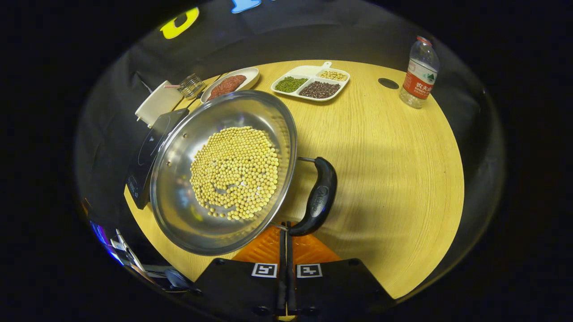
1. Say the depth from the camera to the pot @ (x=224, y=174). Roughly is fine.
~21 centimeters
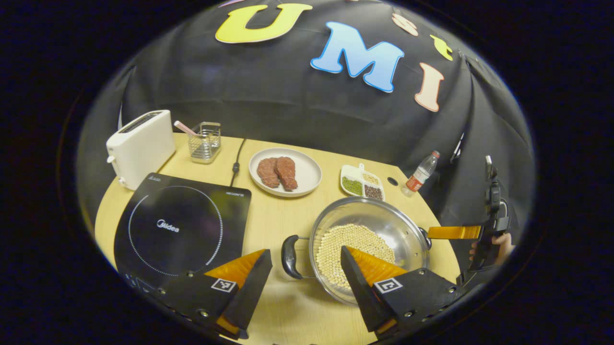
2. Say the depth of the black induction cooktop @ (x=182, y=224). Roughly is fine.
~19 centimeters
